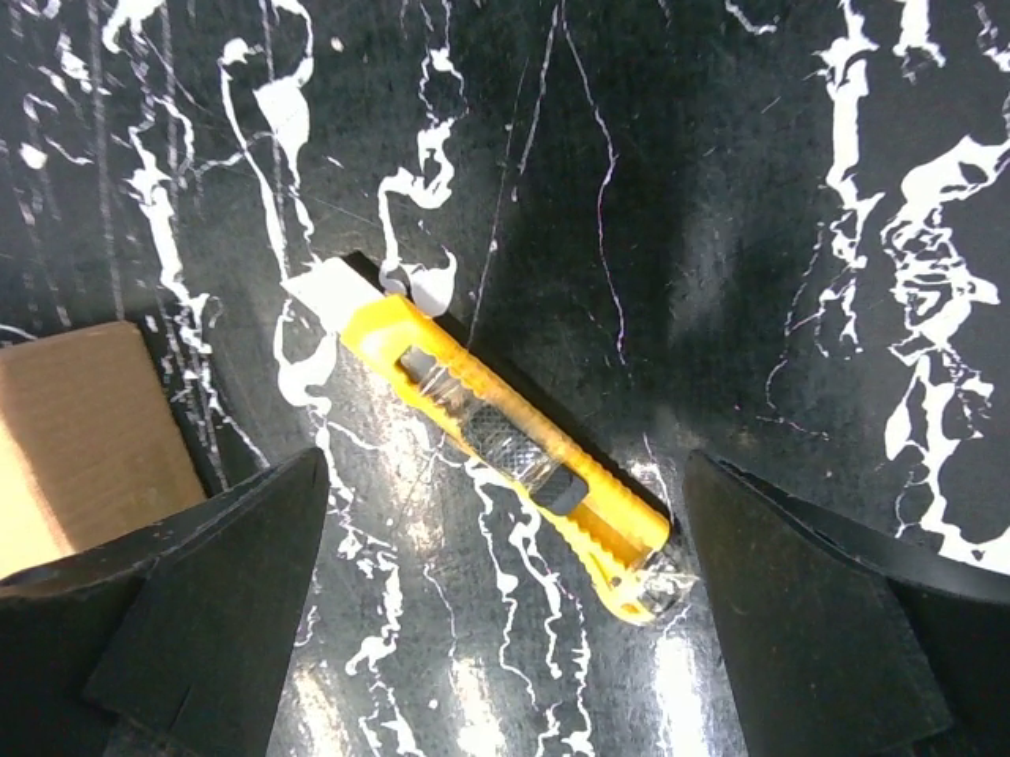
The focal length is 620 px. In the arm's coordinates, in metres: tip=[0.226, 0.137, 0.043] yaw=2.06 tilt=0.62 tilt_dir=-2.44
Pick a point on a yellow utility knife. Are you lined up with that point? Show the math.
Yellow utility knife: at (628, 551)
Going straight down, the gripper lands at: (518, 430)
Gap right in the picture ≈ 0.033 m
Gap up in the picture ≈ -0.039 m
Picture right, in the arm's axes = (cos(yaw), sin(yaw)) = (cos(2.06), sin(2.06)) = (-0.470, 0.883)
Picture up, in the arm's axes = (-sin(yaw), cos(yaw)) = (-0.883, -0.470)
Move = gap right × picture right + gap up × picture up = 0.033 × (-0.470, 0.883) + (-0.039) × (-0.883, -0.470) = (0.019, 0.047) m
Goal = tip + move = (0.226, 0.137) + (0.019, 0.047) = (0.245, 0.184) m
Distance to move = √(0.019² + 0.047²) = 0.051 m
Lined up (within 0.02 m)? 0.051 ≥ 0.02, so no
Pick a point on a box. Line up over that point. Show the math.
Box: at (97, 466)
Going straight down, the gripper lands at: (518, 430)
Gap right in the picture ≈ -0.112 m
Gap up in the picture ≈ -0.007 m
Picture right, in the arm's axes = (cos(yaw), sin(yaw)) = (cos(2.06), sin(2.06)) = (-0.470, 0.883)
Picture up, in the arm's axes = (-sin(yaw), cos(yaw)) = (-0.883, -0.470)
Move = gap right × picture right + gap up × picture up = -0.112 × (-0.470, 0.883) + (-0.007) × (-0.883, -0.470) = (0.059, -0.096) m
Goal = tip + move = (0.226, 0.137) + (0.059, -0.096) = (0.285, 0.041) m
Distance to move = √(0.059² + (-0.096)²) = 0.113 m
Lined up before the move (within 0.02 m)? 0.113 ≥ 0.02, so no
